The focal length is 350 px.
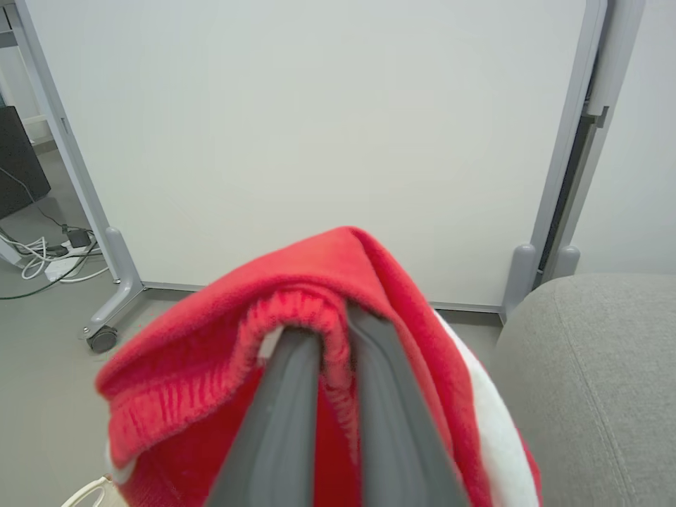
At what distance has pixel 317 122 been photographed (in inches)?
24.18

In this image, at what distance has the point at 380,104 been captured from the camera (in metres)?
0.58

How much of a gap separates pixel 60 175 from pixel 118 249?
1700mm

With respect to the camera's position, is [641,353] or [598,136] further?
[598,136]

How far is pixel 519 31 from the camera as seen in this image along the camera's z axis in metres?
0.49

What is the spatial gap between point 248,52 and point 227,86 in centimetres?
7.3

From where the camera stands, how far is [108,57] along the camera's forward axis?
0.62 m

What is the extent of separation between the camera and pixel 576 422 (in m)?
0.28

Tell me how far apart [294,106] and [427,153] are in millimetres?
250

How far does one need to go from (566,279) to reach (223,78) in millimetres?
625

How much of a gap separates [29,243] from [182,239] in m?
0.97

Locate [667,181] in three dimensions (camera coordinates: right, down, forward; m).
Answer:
(0.555, -0.122, 0.550)

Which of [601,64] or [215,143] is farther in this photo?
[215,143]

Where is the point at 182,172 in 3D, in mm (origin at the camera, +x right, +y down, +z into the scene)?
(-326, -169, 717)

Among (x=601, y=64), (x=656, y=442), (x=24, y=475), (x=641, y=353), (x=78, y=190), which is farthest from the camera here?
(x=78, y=190)

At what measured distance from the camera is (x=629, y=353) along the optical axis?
0.970 feet

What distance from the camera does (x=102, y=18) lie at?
1.914ft

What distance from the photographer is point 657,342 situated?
11.67 inches

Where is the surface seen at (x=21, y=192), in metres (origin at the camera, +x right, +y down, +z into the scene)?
(-1.605, -0.309, 1.688)

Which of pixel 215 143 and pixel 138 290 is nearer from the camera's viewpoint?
pixel 215 143

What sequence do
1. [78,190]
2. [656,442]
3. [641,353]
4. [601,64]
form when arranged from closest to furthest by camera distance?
1. [656,442]
2. [641,353]
3. [601,64]
4. [78,190]

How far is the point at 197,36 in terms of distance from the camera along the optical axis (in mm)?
572

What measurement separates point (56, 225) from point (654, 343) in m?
1.90
